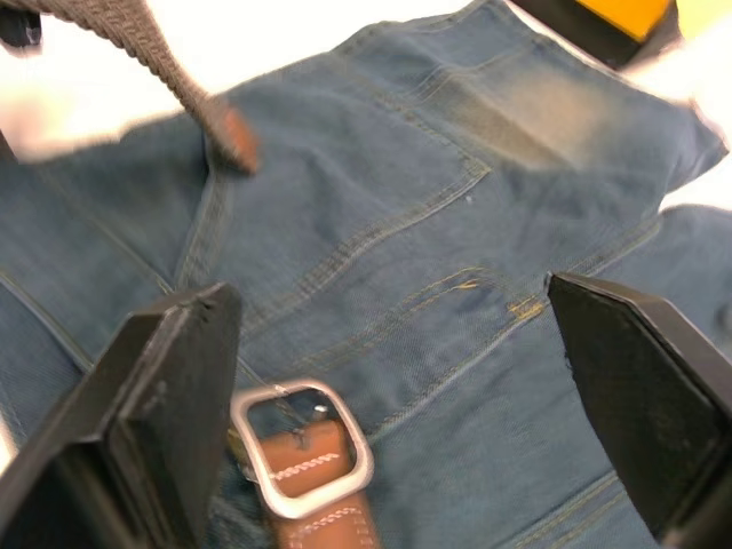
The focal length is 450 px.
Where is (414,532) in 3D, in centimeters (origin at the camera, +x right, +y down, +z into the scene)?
(1.9, 10.2, 17.1)

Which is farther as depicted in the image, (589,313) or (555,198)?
(555,198)

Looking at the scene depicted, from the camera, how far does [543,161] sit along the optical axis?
0.320 metres

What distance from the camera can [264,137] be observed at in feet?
0.865

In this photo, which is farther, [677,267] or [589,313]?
[677,267]

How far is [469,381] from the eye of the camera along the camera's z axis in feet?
0.692

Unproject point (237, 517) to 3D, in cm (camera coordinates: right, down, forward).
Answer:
(-4.6, 8.9, 15.9)

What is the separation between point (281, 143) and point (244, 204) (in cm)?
5.0

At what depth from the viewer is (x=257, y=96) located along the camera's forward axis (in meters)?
0.280

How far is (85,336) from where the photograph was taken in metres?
0.190

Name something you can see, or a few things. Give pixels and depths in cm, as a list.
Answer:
- buckle [300,447]: 16.5 cm

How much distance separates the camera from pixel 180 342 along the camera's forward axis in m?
0.069

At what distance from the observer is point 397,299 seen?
0.235m

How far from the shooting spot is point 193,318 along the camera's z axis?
0.075 meters

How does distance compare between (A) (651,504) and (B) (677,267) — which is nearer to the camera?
(A) (651,504)

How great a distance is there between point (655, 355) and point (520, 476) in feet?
0.475

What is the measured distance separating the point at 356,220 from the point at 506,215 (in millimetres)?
99

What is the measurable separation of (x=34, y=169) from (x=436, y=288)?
212mm
